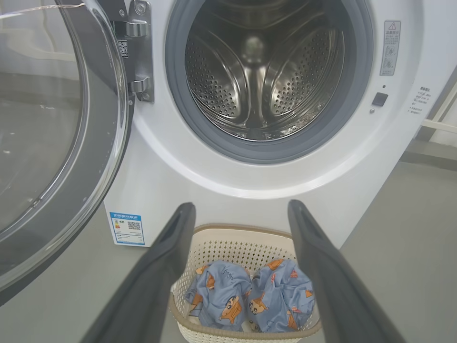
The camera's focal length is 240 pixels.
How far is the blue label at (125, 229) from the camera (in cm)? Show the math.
Actual span ~ 7.0 cm
Endpoints: (112, 231), (142, 227)
Span in pixels = sqrt((142 - 112)**2 + (231 - 227)**2) = 30 px
Depth = focal length * actual span / span in pixels = 240 * 7.0 / 30 = 56.0 cm
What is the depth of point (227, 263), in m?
0.48
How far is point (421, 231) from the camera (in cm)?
83.3
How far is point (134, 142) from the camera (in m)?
0.40
